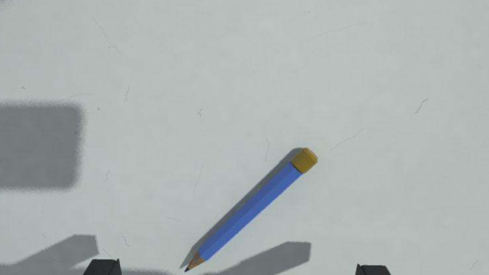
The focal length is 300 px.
From the tips of the fingers, how far forward along the approach axis is the pencil located at (x=256, y=205), in inches? Answer: 0.8 inches
Looking down the gripper's axis, how far ahead of the tips is point (x=96, y=140), in inches? Answer: 1.3 inches
Checking: how far is point (x=483, y=130) from my camera right now, in inches? Answer: 4.7 inches
Tool tip moves 2.2 inches along its heading. Still short of point (x=96, y=39) afterwards? Yes or no? Answer: no
